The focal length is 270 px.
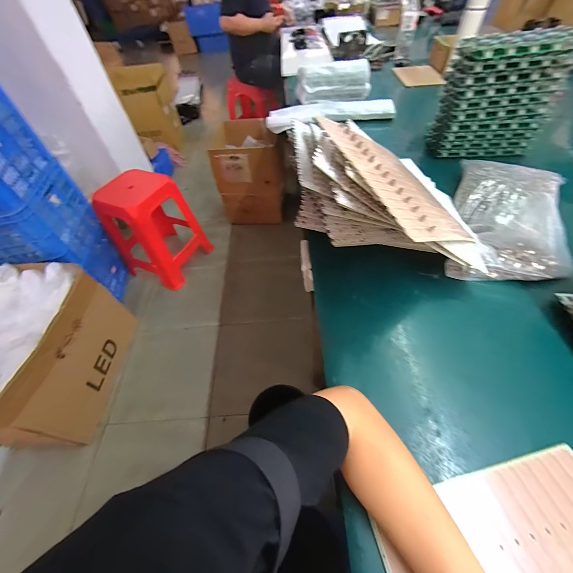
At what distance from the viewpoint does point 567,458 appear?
30.4cm

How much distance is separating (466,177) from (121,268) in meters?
1.626

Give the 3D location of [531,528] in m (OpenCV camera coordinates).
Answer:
(0.245, 0.242, 0.268)

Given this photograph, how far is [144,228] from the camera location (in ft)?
3.917

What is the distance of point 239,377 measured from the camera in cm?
120.1

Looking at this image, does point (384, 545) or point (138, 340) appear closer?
point (384, 545)

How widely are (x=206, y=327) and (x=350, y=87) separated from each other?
49.07 inches

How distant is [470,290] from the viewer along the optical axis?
47.1cm

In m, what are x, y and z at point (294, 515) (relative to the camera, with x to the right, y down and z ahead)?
(0.006, 0.167, 0.195)

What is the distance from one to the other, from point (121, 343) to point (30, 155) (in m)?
0.820

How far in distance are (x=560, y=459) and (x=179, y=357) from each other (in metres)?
1.360

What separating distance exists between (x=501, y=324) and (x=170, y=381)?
4.314 feet

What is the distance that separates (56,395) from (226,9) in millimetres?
2422

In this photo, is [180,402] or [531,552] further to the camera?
[180,402]

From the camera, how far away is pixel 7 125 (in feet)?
3.138

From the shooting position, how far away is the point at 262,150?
4.571 ft

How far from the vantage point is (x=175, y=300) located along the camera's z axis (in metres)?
1.481

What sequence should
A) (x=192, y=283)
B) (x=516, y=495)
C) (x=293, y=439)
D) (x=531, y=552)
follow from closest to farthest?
(x=293, y=439) < (x=531, y=552) < (x=516, y=495) < (x=192, y=283)

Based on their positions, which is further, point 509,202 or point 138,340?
point 138,340

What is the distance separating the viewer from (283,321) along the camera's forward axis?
4.306ft

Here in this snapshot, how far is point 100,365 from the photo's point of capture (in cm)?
109.5

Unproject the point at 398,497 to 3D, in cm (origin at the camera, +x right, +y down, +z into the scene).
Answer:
(10.6, 20.0, 25.3)

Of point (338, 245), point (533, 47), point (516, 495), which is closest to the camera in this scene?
point (516, 495)
